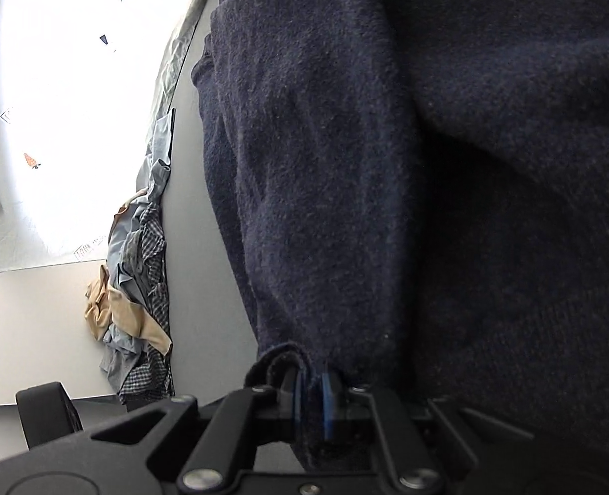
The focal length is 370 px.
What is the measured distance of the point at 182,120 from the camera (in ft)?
1.908

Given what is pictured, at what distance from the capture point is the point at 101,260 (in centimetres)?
95.2

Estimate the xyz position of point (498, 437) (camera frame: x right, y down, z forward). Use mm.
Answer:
(44, 42, 68)

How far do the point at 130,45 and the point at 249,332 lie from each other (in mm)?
617

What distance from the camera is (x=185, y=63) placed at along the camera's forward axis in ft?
2.024

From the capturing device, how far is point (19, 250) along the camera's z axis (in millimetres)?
849

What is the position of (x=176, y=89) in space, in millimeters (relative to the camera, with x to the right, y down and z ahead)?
(-256, -320, 670)

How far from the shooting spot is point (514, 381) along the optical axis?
0.097m

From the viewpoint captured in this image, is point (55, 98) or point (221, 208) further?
point (55, 98)

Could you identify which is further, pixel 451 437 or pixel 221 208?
pixel 221 208

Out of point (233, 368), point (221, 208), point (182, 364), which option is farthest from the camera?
point (182, 364)

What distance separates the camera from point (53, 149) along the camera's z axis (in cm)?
71.3

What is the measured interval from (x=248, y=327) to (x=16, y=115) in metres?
0.723

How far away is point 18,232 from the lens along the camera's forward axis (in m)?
0.845

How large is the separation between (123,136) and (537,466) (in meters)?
0.924

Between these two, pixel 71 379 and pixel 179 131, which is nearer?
pixel 179 131

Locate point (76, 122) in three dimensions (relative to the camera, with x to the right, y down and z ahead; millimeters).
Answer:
(-505, -289, 686)

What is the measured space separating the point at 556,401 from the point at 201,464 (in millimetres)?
96

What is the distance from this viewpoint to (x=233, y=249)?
0.940 feet

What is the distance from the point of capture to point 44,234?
88.9 centimetres

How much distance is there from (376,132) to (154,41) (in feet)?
2.253

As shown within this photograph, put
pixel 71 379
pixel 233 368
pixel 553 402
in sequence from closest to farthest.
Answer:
pixel 553 402 < pixel 233 368 < pixel 71 379

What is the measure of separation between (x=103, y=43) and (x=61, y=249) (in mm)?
625
